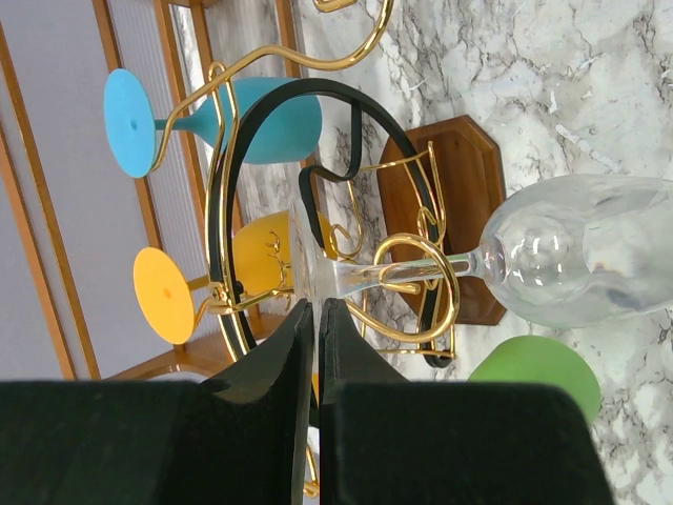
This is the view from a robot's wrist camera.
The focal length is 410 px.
What's the camera's distance to the spot at pixel (x=620, y=385)? Answer in cm. No need to be exact.
Answer: 38
Is the spot at pixel (x=474, y=45) or is the spot at pixel (x=178, y=121) the farther one from the camera?
Answer: spot at pixel (x=474, y=45)
How far apart are the spot at pixel (x=620, y=385) and the spot at pixel (x=178, y=121) in real space, point to point? Answer in cm. No need to be exact.
Answer: 45
